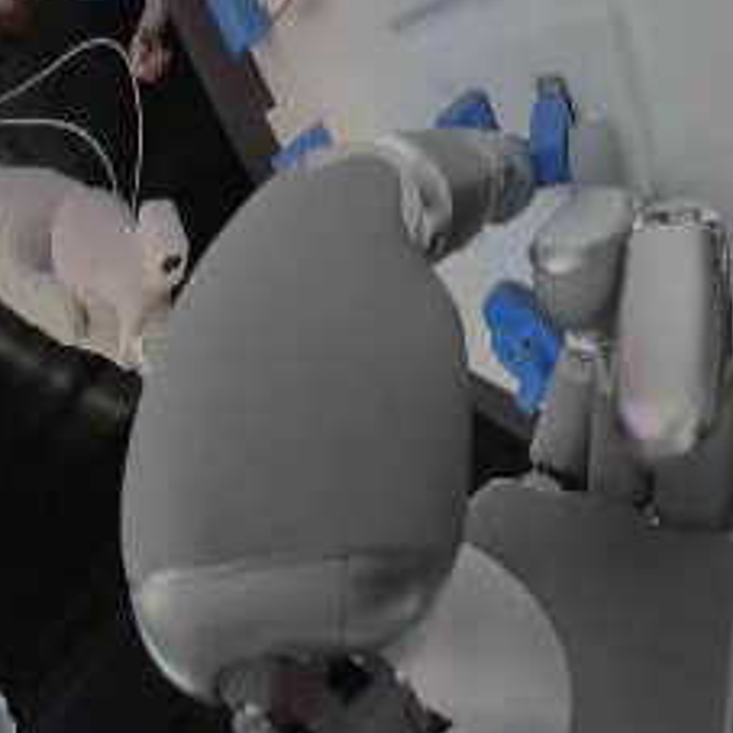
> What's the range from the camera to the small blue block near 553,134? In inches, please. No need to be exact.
4 inches
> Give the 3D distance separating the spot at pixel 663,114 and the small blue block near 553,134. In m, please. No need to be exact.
0.03 metres
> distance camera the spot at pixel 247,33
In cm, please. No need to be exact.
26 centimetres
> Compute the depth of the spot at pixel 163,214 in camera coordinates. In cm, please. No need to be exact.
40 centimetres
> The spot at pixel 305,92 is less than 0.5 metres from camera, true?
Yes
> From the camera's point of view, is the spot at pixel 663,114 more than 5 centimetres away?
Yes
